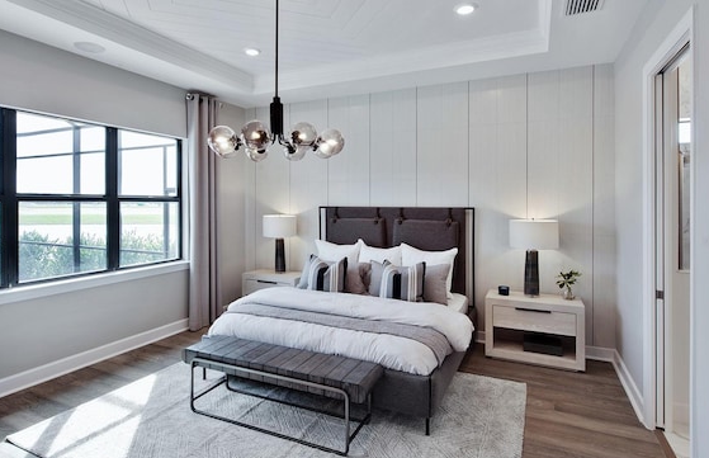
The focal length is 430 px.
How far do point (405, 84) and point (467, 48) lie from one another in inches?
32.4

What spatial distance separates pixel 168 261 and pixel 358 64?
3024 millimetres

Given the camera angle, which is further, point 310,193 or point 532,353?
point 310,193

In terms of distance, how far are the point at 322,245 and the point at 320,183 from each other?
86cm

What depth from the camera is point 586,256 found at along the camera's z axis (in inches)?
160

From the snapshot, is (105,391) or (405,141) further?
(405,141)

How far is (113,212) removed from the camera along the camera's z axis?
4208 mm

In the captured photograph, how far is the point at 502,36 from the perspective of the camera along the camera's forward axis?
3774mm

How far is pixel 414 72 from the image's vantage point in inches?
167

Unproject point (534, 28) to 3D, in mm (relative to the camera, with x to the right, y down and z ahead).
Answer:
(1481, -1650, 3612)

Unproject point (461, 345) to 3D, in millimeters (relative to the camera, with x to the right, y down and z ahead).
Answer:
(779, 859, 3125)

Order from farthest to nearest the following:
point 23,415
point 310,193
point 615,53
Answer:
point 310,193 → point 615,53 → point 23,415

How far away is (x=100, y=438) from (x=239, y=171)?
3.70 m

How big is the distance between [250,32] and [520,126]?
2.69 metres

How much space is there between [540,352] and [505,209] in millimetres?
1405

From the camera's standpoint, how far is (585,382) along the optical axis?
11.5 ft

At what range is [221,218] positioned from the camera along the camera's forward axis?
533 cm

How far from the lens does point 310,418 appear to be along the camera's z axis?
2.83 m

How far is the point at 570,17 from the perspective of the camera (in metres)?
3.03

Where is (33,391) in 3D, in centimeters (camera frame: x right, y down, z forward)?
(-252, 128, 322)

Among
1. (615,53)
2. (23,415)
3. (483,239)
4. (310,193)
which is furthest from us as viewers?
(310,193)

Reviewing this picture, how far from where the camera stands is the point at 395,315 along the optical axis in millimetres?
3255

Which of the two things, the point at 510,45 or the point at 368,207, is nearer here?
the point at 510,45
